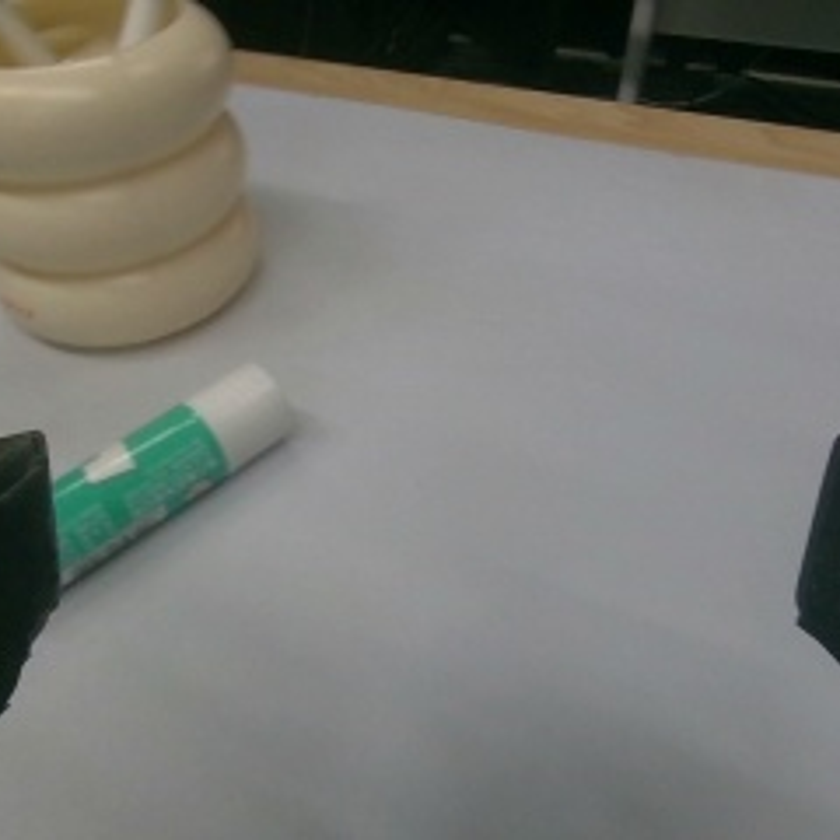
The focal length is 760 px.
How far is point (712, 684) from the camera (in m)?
0.176
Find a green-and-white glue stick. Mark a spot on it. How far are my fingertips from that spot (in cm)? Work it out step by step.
Where the fingertips would meet: pixel (408, 463), depth ≈ 11.2 cm
Green-and-white glue stick: pixel (183, 453), depth ≈ 21.1 cm
Ahead = object depth − fingertip depth = 21.1 − 11.2 = 9.9 cm
Right of the fingertips ≈ -5.4 cm
Down from the fingertips ≈ 0.3 cm
Total distance = √(ahead² + right² + down²) = √(9.9² + (-5.4)² + 0.3²) = 11.3 cm
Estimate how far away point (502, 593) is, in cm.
19.7
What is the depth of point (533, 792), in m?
0.162
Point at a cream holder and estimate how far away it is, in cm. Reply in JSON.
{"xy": [89, 145], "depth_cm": 22.1}
